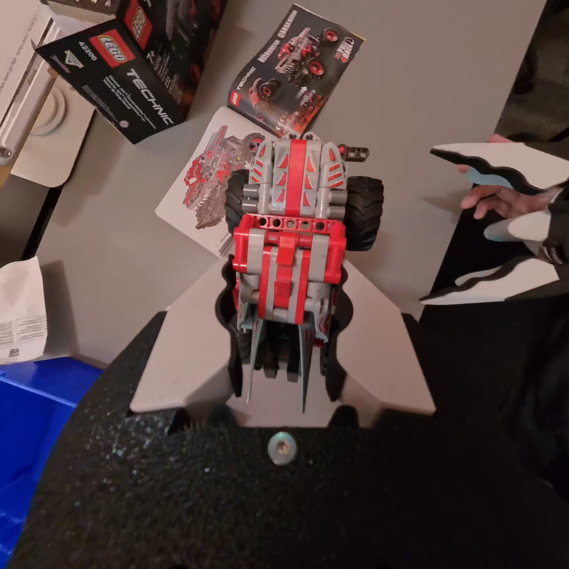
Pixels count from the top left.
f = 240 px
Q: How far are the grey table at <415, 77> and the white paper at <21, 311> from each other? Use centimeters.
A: 65.2 cm
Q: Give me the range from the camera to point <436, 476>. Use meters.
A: 0.046 m
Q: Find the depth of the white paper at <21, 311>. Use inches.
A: 13.1 in
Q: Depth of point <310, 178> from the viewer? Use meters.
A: 0.125 m
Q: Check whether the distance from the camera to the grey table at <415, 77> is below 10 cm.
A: no
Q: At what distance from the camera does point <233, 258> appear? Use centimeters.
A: 12.5 cm
